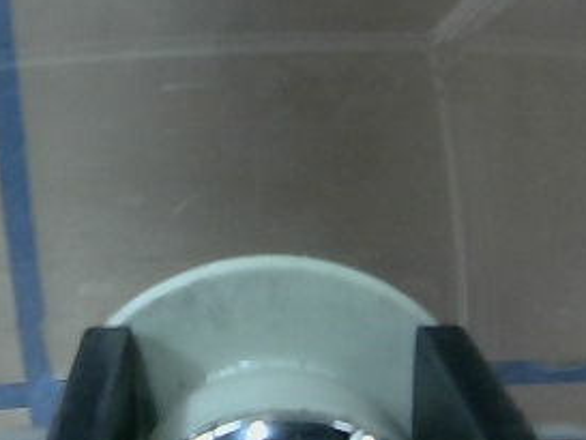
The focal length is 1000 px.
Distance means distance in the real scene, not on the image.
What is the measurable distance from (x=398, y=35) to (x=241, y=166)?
65 millimetres

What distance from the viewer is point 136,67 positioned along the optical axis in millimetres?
309

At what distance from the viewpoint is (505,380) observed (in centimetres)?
35.5

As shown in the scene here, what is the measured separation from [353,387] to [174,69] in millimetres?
184

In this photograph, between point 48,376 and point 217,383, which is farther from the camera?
point 48,376

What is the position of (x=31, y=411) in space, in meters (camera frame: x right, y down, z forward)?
(-0.089, 0.065, 0.336)

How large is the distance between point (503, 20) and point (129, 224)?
13.6 cm

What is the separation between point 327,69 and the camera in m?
0.317

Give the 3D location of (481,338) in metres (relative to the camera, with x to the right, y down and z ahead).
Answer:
(0.064, 0.040, 0.350)

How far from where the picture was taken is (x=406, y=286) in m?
0.342

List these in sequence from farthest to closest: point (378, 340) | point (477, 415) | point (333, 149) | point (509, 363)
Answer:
point (509, 363), point (333, 149), point (378, 340), point (477, 415)

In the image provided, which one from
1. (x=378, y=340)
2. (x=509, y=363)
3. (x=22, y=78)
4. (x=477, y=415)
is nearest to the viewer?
(x=477, y=415)

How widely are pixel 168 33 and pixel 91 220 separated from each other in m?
0.067

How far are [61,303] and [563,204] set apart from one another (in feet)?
0.556

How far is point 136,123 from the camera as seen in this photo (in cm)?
31.6

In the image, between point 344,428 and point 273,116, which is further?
point 273,116

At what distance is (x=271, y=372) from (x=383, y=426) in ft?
0.058

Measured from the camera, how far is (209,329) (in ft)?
0.494

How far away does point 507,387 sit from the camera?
1.167ft

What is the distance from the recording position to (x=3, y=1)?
29.5 centimetres

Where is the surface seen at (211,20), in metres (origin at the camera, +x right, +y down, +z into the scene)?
(-0.025, -0.062, 0.307)

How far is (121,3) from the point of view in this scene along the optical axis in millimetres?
301
